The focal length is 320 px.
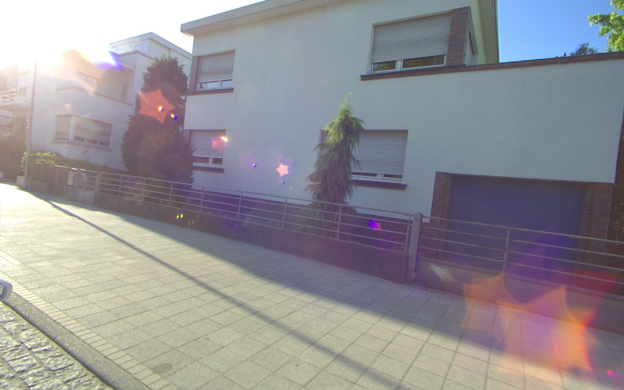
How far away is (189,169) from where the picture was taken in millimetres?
11677

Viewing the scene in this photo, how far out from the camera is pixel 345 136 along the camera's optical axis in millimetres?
8141

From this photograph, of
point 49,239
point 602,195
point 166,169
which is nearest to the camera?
point 49,239

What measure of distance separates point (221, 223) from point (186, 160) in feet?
13.8

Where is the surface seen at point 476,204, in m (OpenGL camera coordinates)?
(4.15, -0.03, -8.14)

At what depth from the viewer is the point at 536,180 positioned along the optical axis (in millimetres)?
7498

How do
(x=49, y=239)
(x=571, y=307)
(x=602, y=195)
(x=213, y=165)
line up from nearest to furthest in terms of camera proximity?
(x=571, y=307), (x=49, y=239), (x=602, y=195), (x=213, y=165)

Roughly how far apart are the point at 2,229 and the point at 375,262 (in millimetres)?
7688

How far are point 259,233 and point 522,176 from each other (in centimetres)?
628

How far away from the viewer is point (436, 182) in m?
8.41

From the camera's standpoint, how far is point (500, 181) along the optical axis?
7898 millimetres

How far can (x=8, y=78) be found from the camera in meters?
36.1

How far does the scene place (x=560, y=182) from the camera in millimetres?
7269

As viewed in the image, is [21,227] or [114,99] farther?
[114,99]

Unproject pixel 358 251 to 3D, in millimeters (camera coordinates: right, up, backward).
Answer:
(867, -881, -6216)

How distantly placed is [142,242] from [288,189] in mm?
5134

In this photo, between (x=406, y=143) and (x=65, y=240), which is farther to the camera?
(x=406, y=143)

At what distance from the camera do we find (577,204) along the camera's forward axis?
7115mm

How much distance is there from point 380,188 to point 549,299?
500 cm

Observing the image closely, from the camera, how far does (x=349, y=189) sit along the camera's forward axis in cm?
818

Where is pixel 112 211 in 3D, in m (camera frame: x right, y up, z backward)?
(-6.85, -0.26, -10.94)

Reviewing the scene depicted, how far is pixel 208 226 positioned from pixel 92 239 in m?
2.59

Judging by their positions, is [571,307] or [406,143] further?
[406,143]
